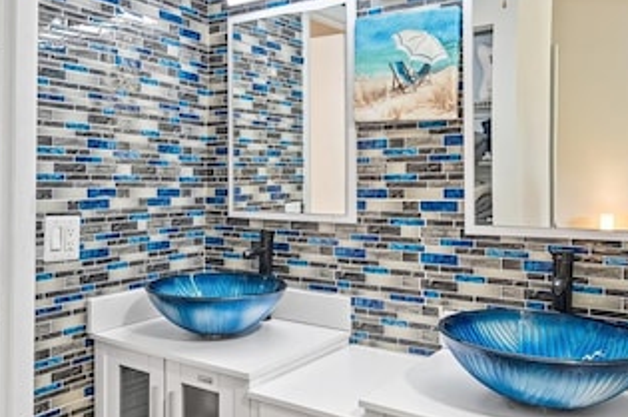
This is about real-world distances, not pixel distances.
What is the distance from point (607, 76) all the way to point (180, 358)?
1.30 meters

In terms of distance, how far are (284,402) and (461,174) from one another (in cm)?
79

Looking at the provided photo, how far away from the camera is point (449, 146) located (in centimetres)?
172

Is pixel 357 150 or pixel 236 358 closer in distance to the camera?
pixel 236 358

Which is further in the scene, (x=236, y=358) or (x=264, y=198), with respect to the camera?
(x=264, y=198)

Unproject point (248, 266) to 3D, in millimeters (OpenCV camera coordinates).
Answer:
(-241, 203, 2127)

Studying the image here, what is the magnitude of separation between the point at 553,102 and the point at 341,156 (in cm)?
64

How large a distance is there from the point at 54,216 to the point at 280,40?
934mm

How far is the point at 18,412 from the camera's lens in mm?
1590

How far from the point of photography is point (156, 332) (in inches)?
71.8

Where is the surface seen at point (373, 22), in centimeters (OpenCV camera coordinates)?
(18, -58, 181)

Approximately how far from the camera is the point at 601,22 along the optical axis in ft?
4.94

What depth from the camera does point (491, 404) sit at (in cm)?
131

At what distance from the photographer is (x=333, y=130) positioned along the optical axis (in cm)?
191

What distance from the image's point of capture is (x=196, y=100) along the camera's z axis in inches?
84.9

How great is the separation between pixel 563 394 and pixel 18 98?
1474mm

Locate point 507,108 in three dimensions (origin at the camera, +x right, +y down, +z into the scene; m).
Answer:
(0.52, -0.27, 1.63)

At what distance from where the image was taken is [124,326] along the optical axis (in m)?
1.87

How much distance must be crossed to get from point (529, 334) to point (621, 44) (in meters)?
0.75

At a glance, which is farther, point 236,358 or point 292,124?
point 292,124

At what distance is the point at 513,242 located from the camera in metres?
1.63
